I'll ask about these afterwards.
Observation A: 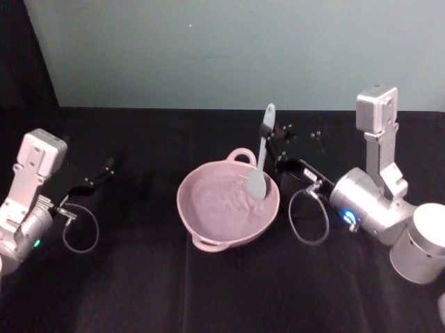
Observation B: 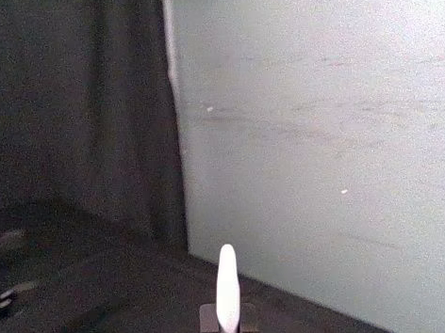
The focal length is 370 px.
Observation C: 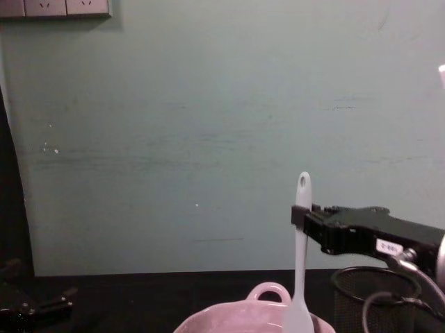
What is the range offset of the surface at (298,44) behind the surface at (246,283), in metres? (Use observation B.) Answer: Depth difference is 0.20 meters.
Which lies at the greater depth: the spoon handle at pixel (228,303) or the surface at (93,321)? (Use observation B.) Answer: The surface at (93,321) is more distant.
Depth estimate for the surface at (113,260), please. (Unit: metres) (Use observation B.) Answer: Its depth is about 0.57 meters.
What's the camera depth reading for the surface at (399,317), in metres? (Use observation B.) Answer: Its depth is about 0.72 meters.
